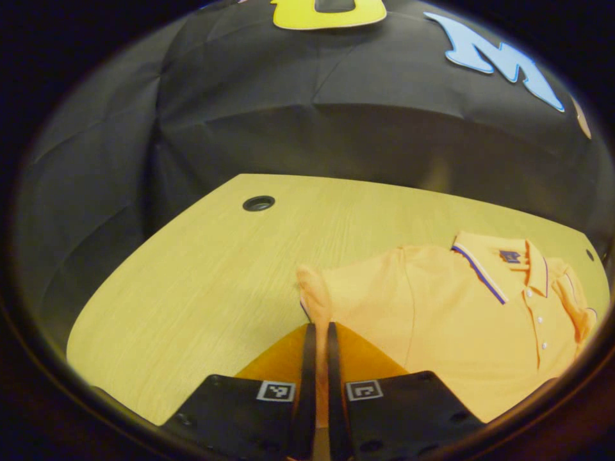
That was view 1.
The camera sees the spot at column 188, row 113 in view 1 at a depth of 47 cm.
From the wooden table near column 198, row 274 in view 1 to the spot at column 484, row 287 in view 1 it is 32 cm.
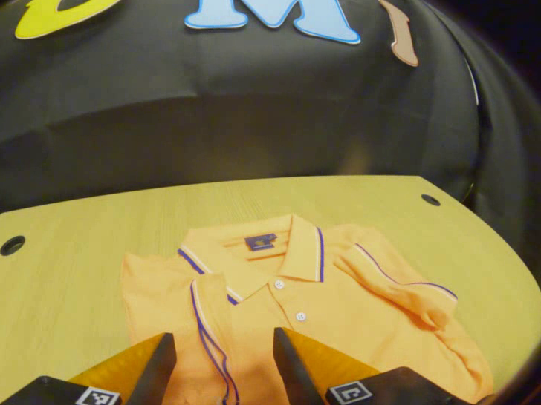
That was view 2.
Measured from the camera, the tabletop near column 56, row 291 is 17 cm away.
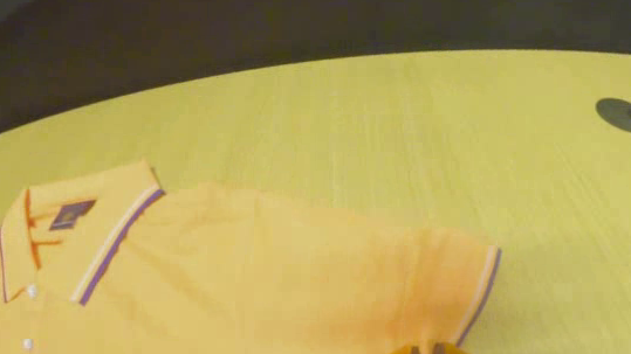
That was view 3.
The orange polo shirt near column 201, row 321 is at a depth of 17 cm.
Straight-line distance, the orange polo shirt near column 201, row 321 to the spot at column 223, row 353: 2 cm.
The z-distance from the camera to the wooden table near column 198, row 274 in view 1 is 20 cm.
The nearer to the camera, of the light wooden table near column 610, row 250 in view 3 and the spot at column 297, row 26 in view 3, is the light wooden table near column 610, row 250 in view 3.
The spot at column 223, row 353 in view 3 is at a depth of 16 cm.
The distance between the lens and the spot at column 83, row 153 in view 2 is 36 cm.
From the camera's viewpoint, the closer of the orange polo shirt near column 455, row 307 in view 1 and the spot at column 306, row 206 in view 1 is the orange polo shirt near column 455, row 307 in view 1.
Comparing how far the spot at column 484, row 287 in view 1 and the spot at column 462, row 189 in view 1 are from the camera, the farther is the spot at column 462, row 189 in view 1.
